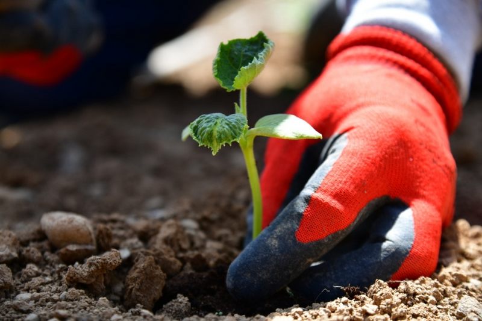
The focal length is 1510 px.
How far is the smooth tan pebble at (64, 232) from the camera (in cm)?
79.4
